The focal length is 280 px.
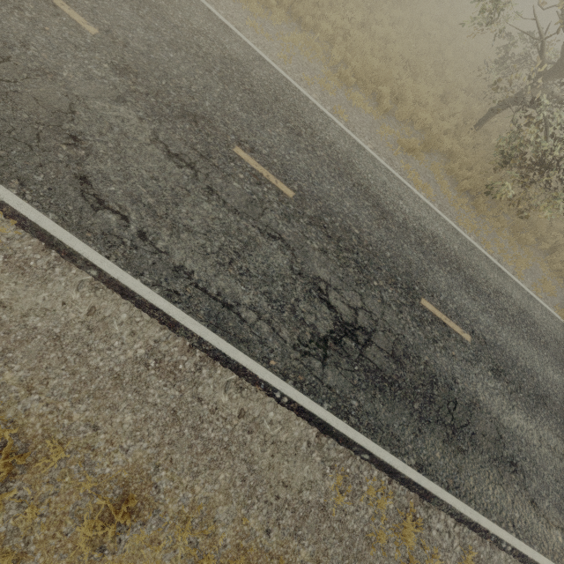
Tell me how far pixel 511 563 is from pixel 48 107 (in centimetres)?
1253

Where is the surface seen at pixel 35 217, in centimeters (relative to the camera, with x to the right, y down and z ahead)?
(-376, -99, 431)

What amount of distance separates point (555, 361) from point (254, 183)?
1041 centimetres

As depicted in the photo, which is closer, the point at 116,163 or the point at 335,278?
the point at 116,163

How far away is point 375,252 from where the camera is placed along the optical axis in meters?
6.96

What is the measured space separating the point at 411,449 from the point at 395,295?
3222 mm

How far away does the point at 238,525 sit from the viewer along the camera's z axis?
4191 millimetres

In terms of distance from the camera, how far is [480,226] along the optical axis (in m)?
10.1

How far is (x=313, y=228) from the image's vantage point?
638 centimetres

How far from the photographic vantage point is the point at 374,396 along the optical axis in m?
5.65

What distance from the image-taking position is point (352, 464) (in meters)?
5.18

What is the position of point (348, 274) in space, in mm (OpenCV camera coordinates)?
(1499, -169, 6355)

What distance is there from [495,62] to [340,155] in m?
11.1

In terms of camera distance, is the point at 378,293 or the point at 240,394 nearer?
the point at 240,394

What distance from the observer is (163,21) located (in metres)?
6.65

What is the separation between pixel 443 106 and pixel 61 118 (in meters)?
13.7

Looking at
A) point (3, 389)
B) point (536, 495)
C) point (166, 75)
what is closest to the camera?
point (3, 389)

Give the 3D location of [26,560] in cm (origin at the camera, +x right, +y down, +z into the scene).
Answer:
(-295, 323, 327)

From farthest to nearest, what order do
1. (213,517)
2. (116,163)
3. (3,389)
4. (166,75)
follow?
(166,75)
(116,163)
(213,517)
(3,389)

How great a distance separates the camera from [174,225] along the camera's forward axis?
5.11 m

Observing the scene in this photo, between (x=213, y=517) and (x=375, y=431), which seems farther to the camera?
(x=375, y=431)

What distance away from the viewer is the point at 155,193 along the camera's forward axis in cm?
514

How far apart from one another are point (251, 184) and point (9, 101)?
4183 mm
